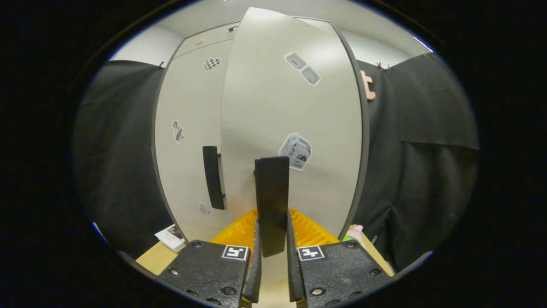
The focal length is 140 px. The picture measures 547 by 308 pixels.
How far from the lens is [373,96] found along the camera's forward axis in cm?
71.5

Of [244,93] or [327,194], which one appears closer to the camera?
[244,93]

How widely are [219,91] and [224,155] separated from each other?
200 millimetres

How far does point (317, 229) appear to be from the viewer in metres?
0.092

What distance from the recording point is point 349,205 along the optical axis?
0.239 m

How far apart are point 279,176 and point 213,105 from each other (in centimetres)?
23.9

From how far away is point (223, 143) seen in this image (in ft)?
0.463

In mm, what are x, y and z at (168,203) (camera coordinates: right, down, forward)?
(-338, 168, 316)

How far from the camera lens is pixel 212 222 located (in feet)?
1.019

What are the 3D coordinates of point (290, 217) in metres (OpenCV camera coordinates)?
(0.015, 0.063, 0.115)

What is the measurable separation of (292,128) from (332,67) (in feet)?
0.578

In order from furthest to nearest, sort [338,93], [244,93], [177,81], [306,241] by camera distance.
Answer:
[177,81], [338,93], [244,93], [306,241]

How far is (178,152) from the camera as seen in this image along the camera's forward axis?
0.276 meters

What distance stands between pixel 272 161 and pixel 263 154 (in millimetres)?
46

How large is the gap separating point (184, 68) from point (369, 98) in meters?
1.076

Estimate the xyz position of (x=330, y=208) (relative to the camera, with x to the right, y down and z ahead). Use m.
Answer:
(0.104, 0.109, 0.223)

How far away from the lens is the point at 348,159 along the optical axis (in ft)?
0.722

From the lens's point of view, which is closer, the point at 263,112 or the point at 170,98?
the point at 263,112

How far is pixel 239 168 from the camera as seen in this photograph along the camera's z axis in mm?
146

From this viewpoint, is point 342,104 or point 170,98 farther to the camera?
point 170,98

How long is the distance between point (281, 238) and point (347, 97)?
271 millimetres

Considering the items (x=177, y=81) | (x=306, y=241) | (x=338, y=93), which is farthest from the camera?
(x=177, y=81)

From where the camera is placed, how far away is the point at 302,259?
5.4 centimetres
